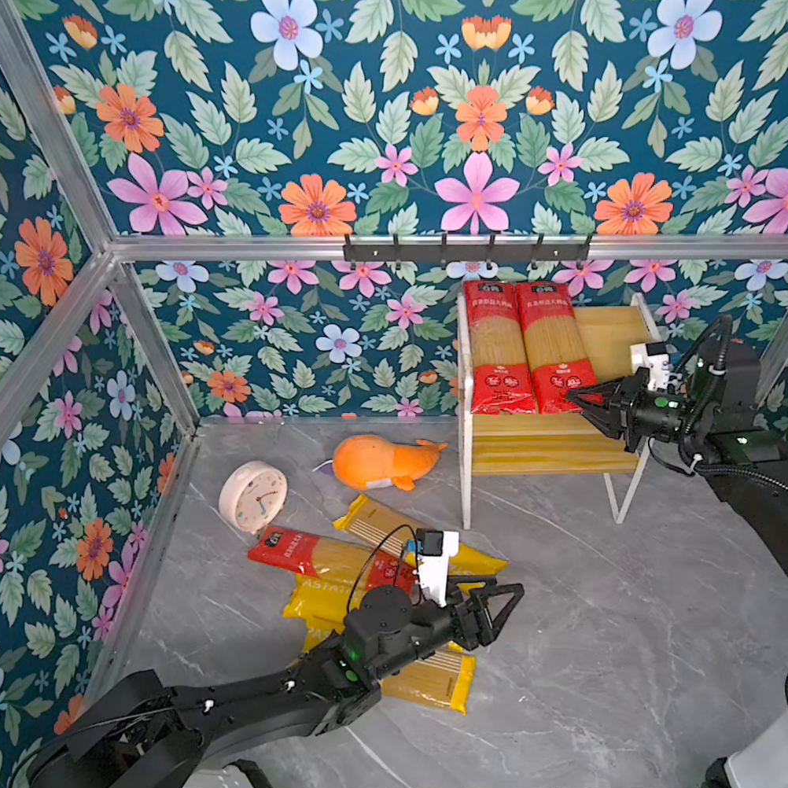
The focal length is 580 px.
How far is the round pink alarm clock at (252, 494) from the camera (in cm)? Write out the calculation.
Physical span ~ 12.5 cm
Endpoints: (236, 526), (268, 463)
Span in the image = sqrt((268 - 236)**2 + (526 - 463)**2) = 71 px
Distance = focal length * physical span / span in the image = 580 * 12.5 / 71 = 102.1 cm
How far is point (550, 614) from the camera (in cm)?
95.9
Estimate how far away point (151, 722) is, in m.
0.479
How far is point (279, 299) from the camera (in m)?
1.046
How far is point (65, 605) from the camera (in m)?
0.885
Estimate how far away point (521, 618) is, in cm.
95.1
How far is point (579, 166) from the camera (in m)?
0.863
